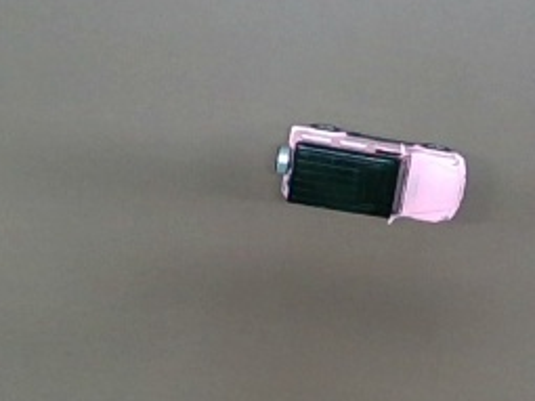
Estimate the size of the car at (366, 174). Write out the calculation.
True size ~ 12.9 cm
Opposite edges: (275, 158), (461, 191)
Apparent size = sqrt((461 - 275)**2 + (191 - 158)**2) = 189 px
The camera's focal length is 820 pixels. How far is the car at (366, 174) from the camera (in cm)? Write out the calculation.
Distance = focal length * true size / apparent size = 820 * 12.9 / 189 = 56.0 cm
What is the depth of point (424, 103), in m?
0.585
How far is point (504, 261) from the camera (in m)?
0.605
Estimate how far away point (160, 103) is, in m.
0.579
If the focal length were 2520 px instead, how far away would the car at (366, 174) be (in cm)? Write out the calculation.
Distance = focal length * true size / apparent size = 2520 * 12.9 / 189 = 172.0 cm
